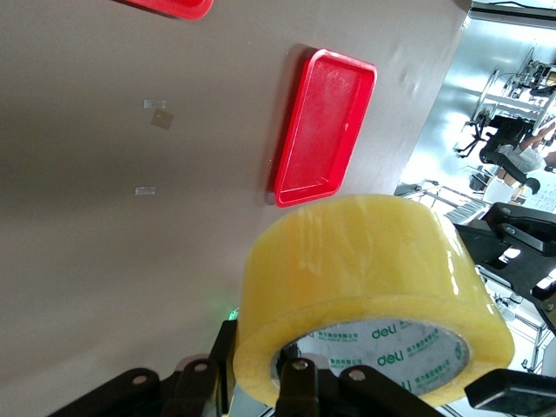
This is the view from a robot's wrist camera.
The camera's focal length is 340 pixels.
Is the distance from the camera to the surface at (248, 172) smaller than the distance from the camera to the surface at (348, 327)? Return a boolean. false
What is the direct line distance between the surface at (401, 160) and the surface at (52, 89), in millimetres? 1167 millimeters
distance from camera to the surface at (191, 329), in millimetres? 772 millimeters
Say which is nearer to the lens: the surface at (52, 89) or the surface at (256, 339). the surface at (256, 339)
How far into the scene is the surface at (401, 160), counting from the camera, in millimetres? 1287 millimeters
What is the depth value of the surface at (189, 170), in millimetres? 557 millimeters
